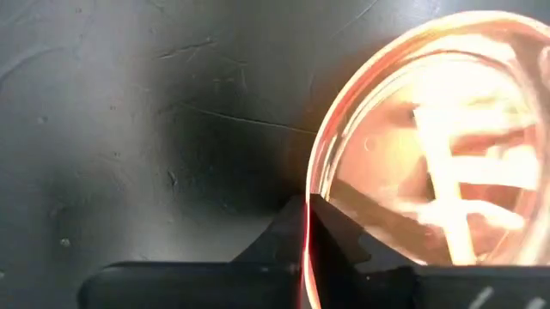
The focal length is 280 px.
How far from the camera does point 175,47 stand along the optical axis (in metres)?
0.091

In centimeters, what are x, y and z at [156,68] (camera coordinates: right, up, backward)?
(-4.0, 2.9, -9.1)

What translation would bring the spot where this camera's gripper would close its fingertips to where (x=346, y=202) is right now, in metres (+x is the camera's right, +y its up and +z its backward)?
(0.018, 0.001, -0.002)

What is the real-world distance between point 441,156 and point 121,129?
122 mm

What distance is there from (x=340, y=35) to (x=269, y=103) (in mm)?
39

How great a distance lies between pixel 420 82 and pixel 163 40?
3.83 inches

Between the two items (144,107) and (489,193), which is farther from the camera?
(489,193)

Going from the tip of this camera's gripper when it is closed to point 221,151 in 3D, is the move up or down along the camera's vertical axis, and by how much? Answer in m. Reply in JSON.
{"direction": "up", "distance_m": 0.021}

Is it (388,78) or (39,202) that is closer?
(39,202)

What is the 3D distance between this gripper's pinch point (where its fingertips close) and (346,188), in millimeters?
19

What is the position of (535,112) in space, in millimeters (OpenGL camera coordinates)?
(112, 19, -119)

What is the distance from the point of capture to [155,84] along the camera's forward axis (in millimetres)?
92

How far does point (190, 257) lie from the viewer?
0.359ft

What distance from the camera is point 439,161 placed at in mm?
115

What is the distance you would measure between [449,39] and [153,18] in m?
0.110

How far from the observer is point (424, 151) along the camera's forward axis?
11.4 centimetres

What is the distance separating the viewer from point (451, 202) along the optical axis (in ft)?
0.386

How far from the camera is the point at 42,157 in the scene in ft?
0.284

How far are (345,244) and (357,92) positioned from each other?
6.5 cm

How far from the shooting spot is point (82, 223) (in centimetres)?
9.4

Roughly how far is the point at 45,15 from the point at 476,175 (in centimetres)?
16.4

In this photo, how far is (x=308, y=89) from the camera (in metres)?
0.109

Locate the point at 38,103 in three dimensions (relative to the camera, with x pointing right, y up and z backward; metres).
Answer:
(-0.072, 0.016, -0.083)

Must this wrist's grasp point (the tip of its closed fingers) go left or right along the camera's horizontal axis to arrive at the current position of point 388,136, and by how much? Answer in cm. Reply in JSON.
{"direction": "right", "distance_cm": 3.5}
